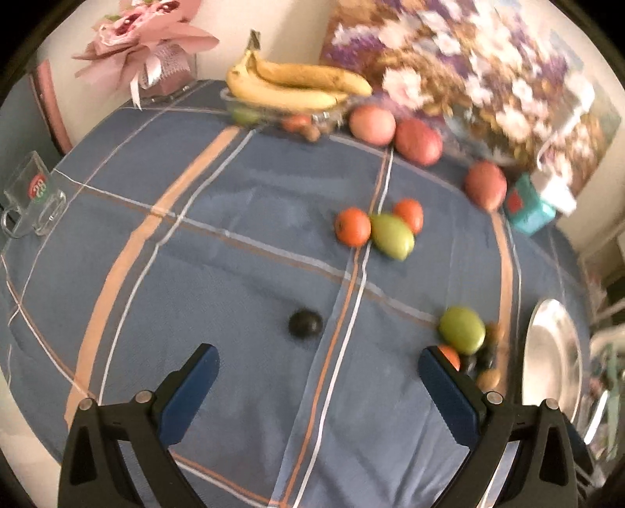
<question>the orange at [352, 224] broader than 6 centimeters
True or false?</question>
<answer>False.</answer>
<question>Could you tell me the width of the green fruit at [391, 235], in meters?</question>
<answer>0.049 meters.</answer>
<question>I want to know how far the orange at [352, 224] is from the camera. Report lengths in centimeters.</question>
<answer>20.1 centimeters.</answer>
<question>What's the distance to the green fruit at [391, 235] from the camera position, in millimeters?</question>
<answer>204 millimeters.</answer>
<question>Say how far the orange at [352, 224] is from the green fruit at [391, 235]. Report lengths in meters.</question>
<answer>0.037 meters.</answer>
